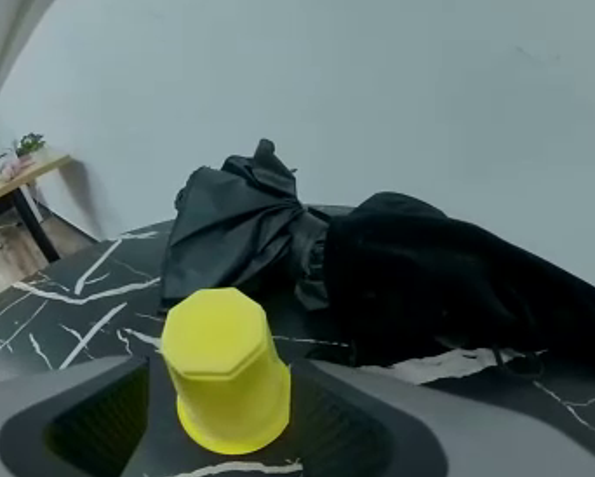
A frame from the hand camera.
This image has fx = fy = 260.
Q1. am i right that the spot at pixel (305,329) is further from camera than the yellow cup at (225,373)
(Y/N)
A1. Y

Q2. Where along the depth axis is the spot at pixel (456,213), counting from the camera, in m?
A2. Approximately 0.407 meters.

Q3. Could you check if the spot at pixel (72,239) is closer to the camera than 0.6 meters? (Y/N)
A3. N

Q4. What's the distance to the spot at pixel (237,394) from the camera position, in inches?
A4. 4.1 inches from the camera.

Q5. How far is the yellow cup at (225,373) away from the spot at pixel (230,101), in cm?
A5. 49.2 centimeters

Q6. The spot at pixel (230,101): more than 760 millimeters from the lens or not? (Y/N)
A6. N

